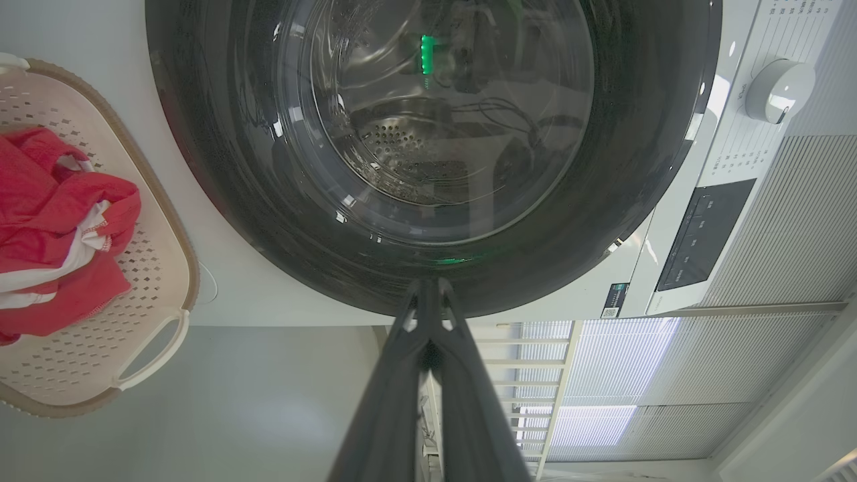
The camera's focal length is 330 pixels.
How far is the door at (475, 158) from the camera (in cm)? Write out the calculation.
Real size ~ 50.7 cm
Endpoints: (184, 158), (682, 158)
Size in pixels = 682 - 184 = 498 px
Distance from the camera = focal length * real size / size in pixels = 330 * 50.7 / 498 = 33.6 cm
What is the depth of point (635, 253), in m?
0.44
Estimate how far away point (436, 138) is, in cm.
39.5
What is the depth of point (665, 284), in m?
0.47
